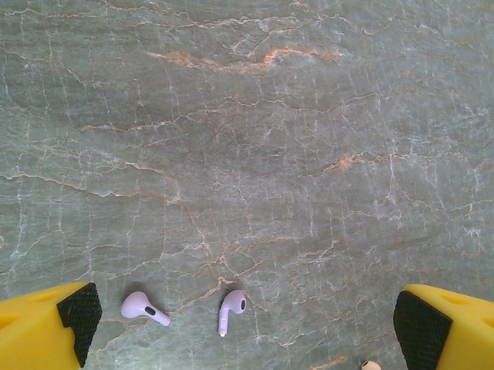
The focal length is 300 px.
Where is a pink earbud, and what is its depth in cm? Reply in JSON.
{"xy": [235, 301], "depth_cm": 20.8}
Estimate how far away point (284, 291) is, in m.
0.237
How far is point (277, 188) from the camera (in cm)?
24.3
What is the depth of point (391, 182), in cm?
30.0
